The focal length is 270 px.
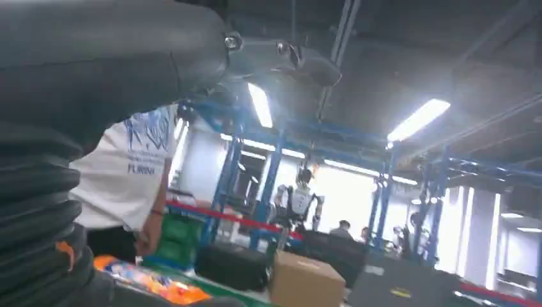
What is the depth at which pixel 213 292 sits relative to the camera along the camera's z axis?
76.8cm

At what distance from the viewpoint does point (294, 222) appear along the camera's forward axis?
10.786ft

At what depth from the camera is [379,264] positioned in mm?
952

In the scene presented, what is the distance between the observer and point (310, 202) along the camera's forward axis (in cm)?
326.7

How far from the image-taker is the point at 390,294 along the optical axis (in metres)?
0.96

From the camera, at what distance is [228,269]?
87.8cm

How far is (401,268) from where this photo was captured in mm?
948

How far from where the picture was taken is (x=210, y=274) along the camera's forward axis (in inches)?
34.53

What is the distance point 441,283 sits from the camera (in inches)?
37.25
